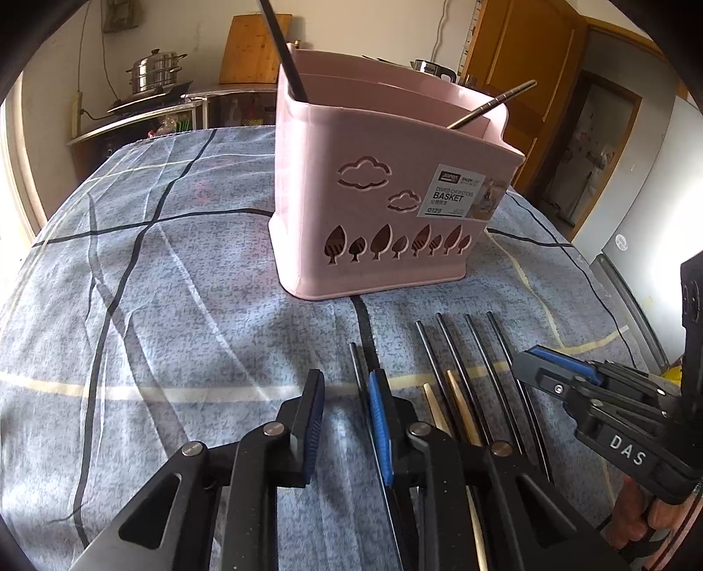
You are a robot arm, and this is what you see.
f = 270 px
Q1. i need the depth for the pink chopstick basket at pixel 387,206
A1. The pink chopstick basket at pixel 387,206 sits about 0.131 m away.

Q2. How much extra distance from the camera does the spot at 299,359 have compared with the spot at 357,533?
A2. My estimate is 0.048 m.

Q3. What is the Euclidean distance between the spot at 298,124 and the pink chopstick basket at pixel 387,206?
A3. roughly 0.062 m

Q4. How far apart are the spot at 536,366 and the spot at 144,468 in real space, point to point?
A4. approx 0.212 m

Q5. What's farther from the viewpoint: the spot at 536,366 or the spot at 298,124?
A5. The spot at 536,366 is further away.

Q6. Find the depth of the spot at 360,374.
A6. The camera is 0.135 m from the spot at 360,374.

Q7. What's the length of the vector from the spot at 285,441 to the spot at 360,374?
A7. roughly 0.066 m

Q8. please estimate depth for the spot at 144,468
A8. Somewhere near 0.080 m.

